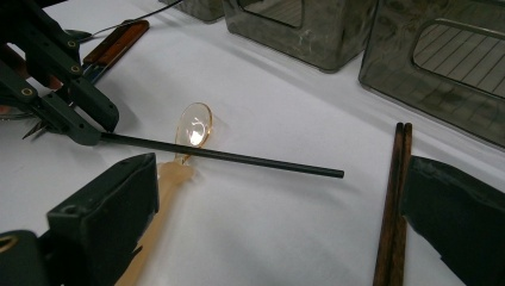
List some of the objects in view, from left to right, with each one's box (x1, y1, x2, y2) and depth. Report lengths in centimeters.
- brown wooden handle knife: [95, 20, 149, 68]; 31.9 cm
- clear plastic spoon: [116, 102, 212, 286]; 20.2 cm
- transparent gray plastic bin: [223, 0, 376, 73]; 20.3 cm
- transparent gray plastic bin: [360, 0, 505, 148]; 20.9 cm
- brown wooden chopstick: [373, 123, 412, 286]; 12.0 cm

